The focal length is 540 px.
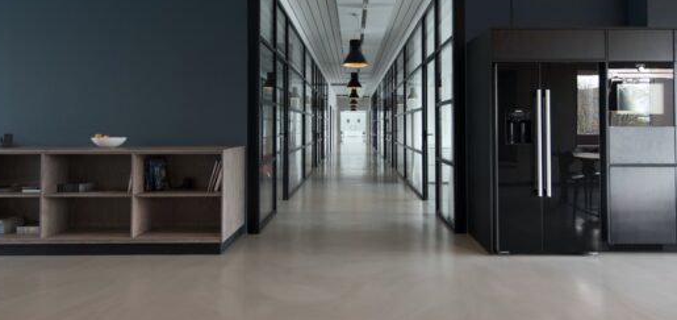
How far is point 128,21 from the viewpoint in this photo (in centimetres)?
572

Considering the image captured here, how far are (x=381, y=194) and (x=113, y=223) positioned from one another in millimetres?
5034

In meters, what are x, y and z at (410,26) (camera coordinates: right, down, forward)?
(1.36, -2.51, 10.10)

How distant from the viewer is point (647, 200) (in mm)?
5176

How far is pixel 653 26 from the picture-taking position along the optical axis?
17.2ft

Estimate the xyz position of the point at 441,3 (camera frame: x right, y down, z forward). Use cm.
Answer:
(134, -205, 700)

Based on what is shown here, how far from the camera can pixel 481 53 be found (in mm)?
5336

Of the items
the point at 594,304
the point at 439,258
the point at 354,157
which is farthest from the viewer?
the point at 354,157

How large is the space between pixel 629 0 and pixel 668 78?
125 centimetres

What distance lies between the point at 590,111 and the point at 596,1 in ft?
5.33

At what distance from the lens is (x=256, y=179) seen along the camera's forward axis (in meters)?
6.00

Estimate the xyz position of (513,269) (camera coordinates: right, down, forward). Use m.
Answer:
(1.48, 0.92, 4.58)

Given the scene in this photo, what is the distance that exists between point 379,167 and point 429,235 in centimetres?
970

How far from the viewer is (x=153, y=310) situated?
11.5 ft

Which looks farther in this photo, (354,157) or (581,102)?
(354,157)

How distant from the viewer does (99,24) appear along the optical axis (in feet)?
18.7

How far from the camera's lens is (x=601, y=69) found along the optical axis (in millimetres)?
5120

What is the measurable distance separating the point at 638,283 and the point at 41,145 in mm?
5757

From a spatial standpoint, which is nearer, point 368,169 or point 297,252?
point 297,252

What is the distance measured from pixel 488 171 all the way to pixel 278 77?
3493 mm

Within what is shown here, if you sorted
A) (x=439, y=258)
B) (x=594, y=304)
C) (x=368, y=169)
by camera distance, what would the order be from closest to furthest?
(x=594, y=304)
(x=439, y=258)
(x=368, y=169)

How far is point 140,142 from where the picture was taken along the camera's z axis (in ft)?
18.8

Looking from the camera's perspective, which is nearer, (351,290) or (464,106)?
(351,290)
